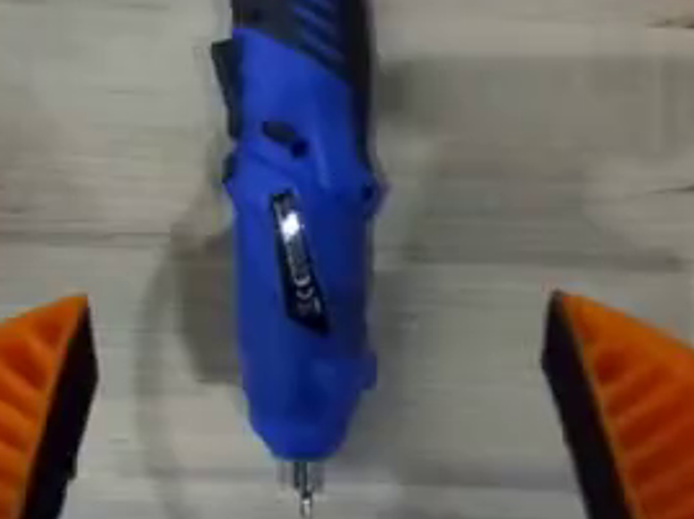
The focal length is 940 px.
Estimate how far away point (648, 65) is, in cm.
35.2
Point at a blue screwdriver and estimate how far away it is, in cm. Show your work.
Pixel: (297, 52)
Edges: (230, 200), (382, 189)
Span in pixels = √((382 - 230)² + (200 - 189)²) = 152 px
True span ≈ 5.3 cm
Distance from the camera = focal length · true span / span in pixels = 940 · 5.3 / 152 = 32.8 cm
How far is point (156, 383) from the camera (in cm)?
36.7
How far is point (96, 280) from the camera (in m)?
0.36
